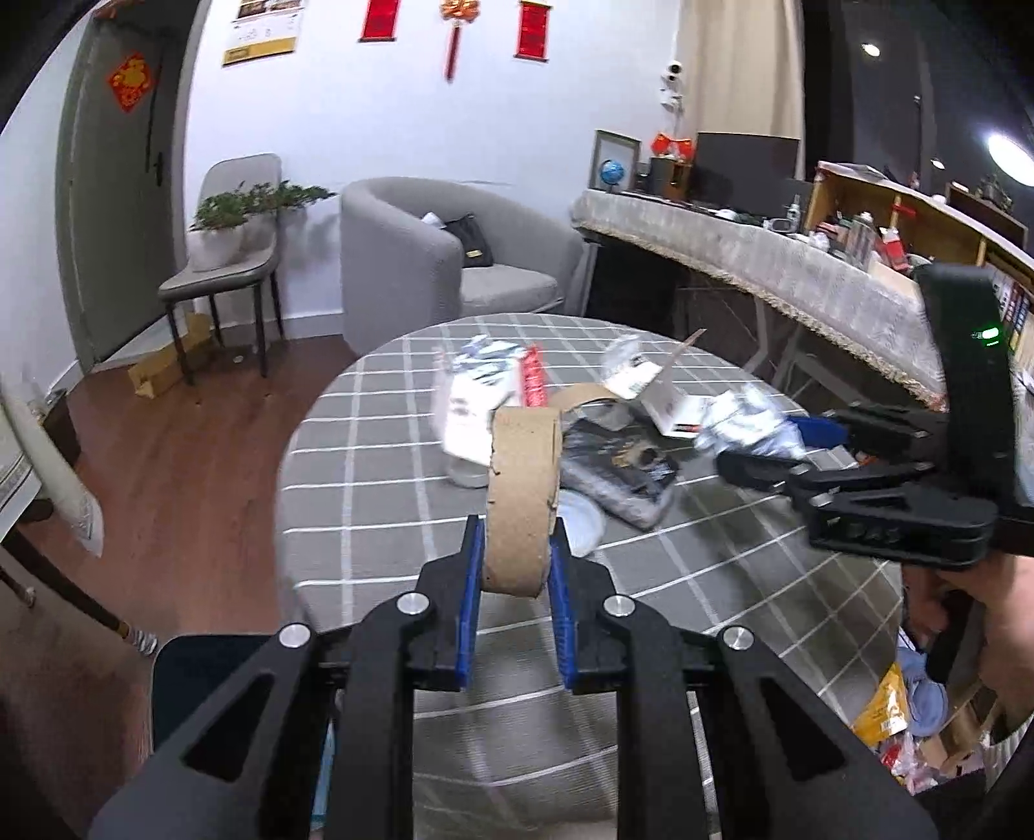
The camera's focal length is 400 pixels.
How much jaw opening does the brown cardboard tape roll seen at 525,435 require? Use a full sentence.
The brown cardboard tape roll seen at 525,435 is approximately 1.8 centimetres in width.
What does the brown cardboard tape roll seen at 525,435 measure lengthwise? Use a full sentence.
The real-world length of the brown cardboard tape roll seen at 525,435 comes to approximately 5.5 centimetres.
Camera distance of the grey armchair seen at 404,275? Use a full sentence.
The range from the camera to the grey armchair seen at 404,275 is 90.0 centimetres.
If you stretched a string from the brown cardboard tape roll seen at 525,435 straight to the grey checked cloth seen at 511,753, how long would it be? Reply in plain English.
Straight-line distance, the brown cardboard tape roll seen at 525,435 to the grey checked cloth seen at 511,753: 11.4 centimetres.
